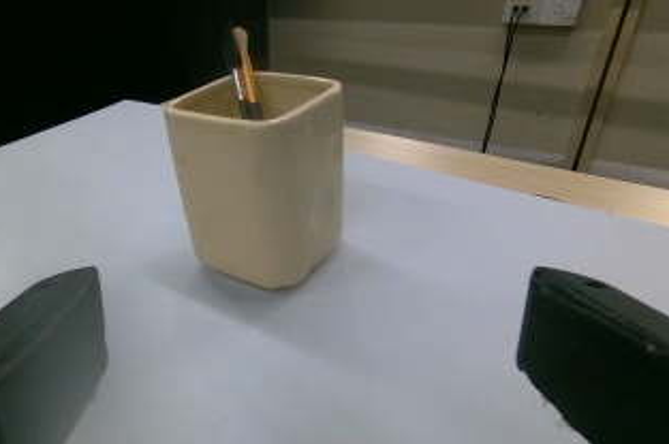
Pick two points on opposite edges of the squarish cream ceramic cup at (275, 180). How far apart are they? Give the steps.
Real span ≈ 9.8 cm
Edges: (178, 180), (343, 180)
Span in the image = 343 - 178 = 165 px
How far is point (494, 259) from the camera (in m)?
0.298
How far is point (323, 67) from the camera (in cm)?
160.4
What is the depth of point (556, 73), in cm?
123.5
